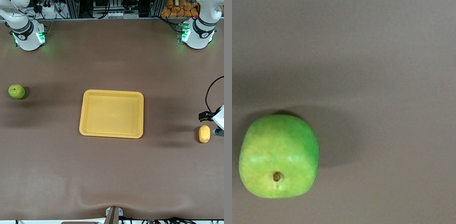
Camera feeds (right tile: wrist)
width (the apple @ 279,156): 7.6 centimeters
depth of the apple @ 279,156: 33.8 centimeters
